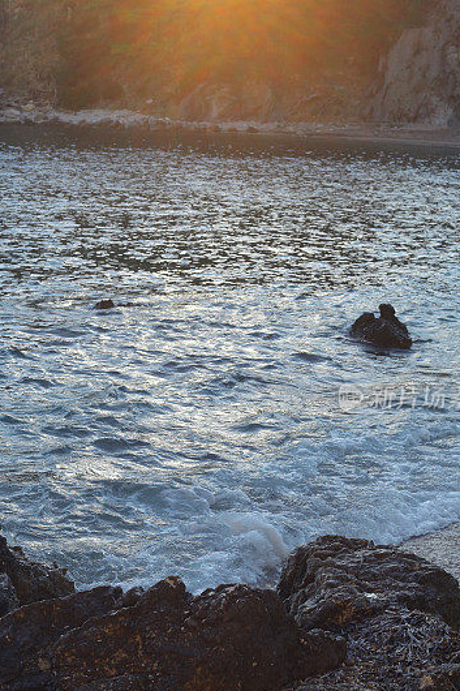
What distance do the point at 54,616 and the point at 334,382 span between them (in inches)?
319

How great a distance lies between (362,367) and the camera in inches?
531

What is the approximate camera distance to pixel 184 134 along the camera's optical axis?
73.6 metres

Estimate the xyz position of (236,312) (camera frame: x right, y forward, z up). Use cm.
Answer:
(12, 1670, 60)

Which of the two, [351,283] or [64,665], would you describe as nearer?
[64,665]

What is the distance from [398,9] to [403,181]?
4325 centimetres

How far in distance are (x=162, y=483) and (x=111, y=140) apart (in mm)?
58484

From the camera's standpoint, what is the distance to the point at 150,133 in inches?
2893

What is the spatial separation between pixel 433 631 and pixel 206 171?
4091 centimetres

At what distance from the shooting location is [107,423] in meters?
10.6

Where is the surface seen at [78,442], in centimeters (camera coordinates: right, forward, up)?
(-165, 997, -106)

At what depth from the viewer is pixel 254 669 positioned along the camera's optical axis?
470cm

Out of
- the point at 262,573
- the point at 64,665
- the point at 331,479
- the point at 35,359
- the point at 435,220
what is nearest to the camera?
the point at 64,665

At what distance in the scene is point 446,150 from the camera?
210ft

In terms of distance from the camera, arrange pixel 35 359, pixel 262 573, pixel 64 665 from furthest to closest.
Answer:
pixel 35 359 → pixel 262 573 → pixel 64 665

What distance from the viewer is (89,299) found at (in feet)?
56.7

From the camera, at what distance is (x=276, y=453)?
9.80m

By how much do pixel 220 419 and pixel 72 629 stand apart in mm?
6161

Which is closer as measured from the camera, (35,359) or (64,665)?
(64,665)

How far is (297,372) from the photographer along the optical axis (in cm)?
1307

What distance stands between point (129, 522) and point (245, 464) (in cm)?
176

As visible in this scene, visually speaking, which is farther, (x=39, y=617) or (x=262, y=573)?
(x=262, y=573)

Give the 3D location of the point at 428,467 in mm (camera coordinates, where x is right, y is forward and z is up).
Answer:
(2051, 9558, -1264)
